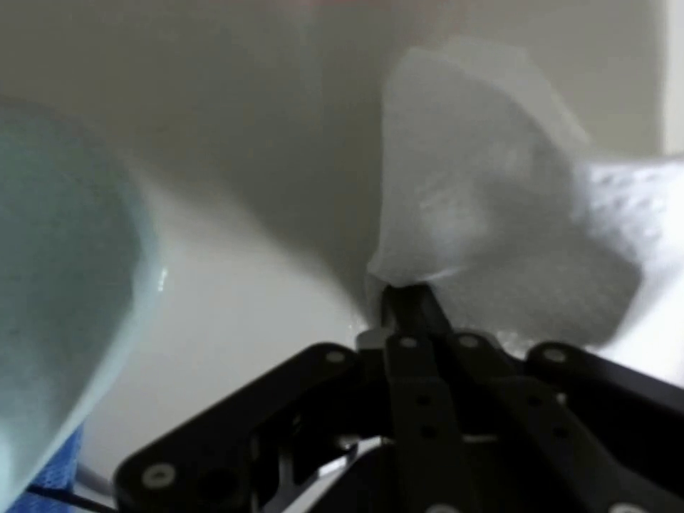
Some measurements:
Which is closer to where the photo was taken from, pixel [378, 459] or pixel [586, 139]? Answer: pixel [378, 459]
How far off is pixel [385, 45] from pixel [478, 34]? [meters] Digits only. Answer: 0.025
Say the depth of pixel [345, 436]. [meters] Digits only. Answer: 0.124
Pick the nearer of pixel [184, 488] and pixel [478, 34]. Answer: pixel [184, 488]
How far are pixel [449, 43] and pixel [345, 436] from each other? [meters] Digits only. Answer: 0.105
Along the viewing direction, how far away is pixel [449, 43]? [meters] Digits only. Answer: 0.142
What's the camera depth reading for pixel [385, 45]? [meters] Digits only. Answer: 0.140
